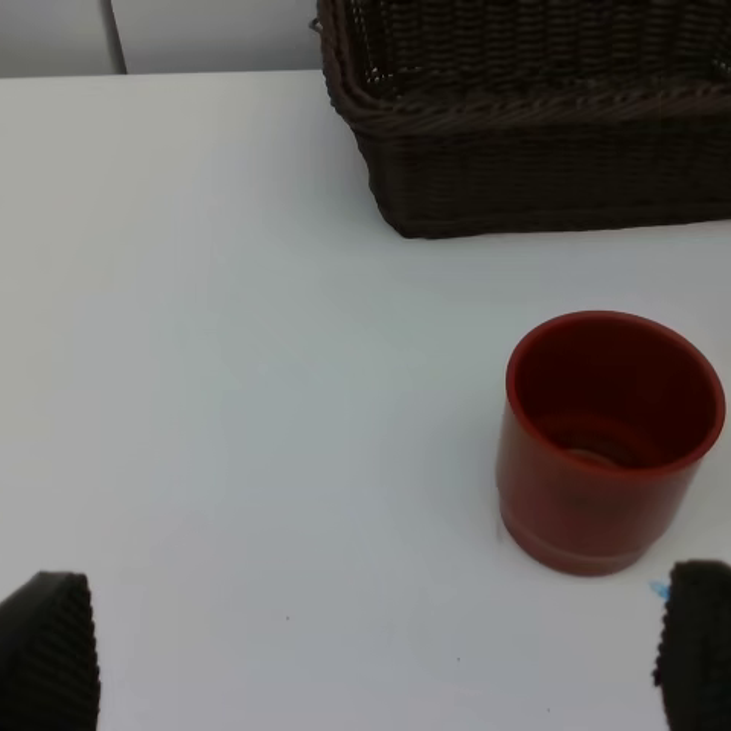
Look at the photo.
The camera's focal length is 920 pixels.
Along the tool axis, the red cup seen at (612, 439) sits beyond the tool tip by 29.0cm.
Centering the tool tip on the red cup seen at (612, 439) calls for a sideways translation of 12.2cm right.
